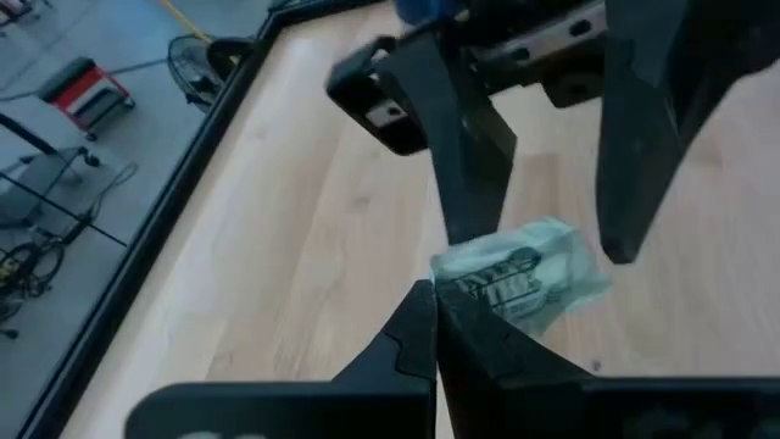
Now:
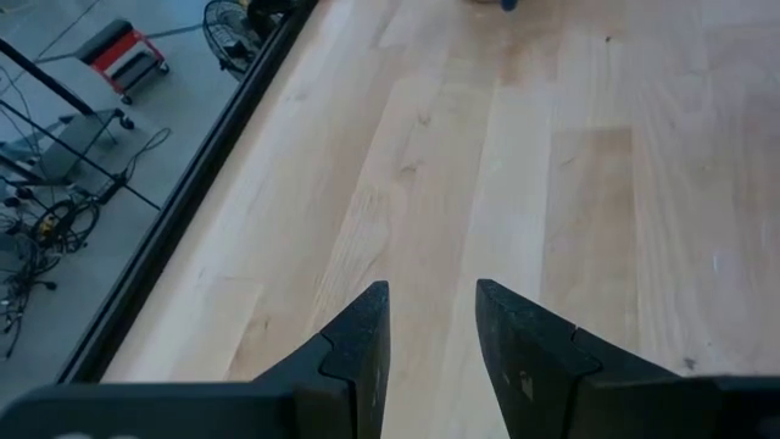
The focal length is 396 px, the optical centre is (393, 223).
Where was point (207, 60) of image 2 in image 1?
[173, 94]
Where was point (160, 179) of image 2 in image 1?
[127, 216]
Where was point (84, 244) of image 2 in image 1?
[48, 288]
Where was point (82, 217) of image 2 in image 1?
[45, 260]
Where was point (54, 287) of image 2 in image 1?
[15, 335]
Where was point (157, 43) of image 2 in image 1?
[121, 78]
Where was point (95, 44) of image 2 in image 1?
[57, 82]
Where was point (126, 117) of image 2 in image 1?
[90, 154]
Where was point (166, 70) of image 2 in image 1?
[131, 105]
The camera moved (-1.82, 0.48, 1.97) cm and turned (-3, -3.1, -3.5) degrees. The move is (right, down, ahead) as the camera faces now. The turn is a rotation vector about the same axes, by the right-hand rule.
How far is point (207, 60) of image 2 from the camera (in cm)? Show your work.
In image 1: (173, 94)
Lens distortion: small
Without the rotation = (173, 94) rotated by (3, 3.1, 3.5) degrees = (205, 62)
Parallax in x = 205 - 207 = -2 px, too small to triangulate
Estimated depth ≈ 262.5 cm
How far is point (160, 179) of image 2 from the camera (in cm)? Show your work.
In image 1: (127, 216)
Lens distortion: small
Without the rotation = (127, 216) rotated by (3, 3.1, 3.5) degrees = (158, 181)
Parallax in x = 158 - 160 = -2 px, too small to triangulate
Estimated depth ≈ 205.2 cm
